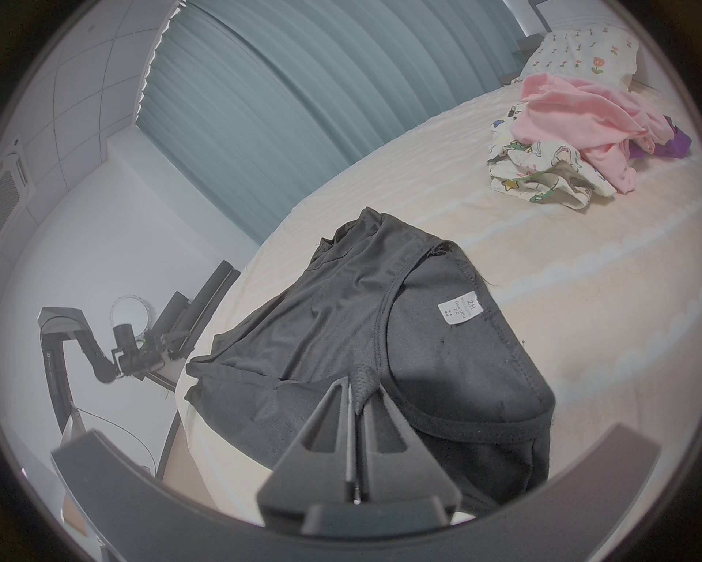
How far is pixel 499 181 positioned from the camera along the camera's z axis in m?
0.177

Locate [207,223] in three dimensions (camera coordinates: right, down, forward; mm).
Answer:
(-1553, -625, 1683)

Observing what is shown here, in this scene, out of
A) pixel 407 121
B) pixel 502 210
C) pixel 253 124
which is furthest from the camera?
pixel 253 124

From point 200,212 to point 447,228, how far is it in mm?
2323

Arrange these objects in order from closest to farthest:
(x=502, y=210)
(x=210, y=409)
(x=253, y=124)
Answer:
(x=502, y=210) → (x=210, y=409) → (x=253, y=124)

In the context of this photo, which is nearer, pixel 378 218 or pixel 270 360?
pixel 270 360

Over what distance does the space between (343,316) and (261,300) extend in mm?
328

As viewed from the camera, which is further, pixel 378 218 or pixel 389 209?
pixel 389 209

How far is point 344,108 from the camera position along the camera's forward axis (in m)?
1.010

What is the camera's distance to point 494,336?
10.6cm

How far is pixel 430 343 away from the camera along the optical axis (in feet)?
0.441

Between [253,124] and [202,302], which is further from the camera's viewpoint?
[202,302]

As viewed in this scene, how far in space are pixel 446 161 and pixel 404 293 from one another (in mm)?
313

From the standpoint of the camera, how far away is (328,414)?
6.0 cm

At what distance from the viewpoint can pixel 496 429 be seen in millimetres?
70

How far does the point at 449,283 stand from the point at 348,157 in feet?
4.849

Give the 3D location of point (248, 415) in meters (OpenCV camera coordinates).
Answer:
(-0.128, 0.164, 0.187)

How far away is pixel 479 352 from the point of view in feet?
0.351

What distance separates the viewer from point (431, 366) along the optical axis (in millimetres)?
122

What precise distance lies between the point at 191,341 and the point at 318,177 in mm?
1975

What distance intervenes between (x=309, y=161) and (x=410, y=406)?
1695mm

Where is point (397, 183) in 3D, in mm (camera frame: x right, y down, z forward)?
(103, -221, 392)

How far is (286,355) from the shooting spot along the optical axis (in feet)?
0.751
